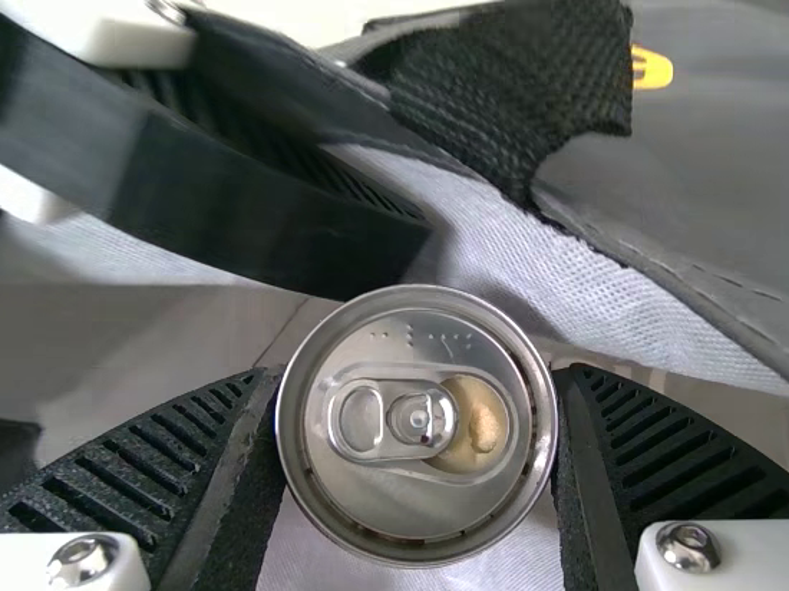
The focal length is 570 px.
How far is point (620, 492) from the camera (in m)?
0.08
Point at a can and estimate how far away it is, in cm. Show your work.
Location: (416, 419)
Opposite edges: (416, 286), (416, 567)
Size in the image = 567 - 286 = 281 px
Real size ≈ 5.1 cm
Depth = focal length × real size / size in the image = 570 × 5.1 / 281 = 10.3 cm
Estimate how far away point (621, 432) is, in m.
0.09
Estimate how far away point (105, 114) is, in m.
0.09
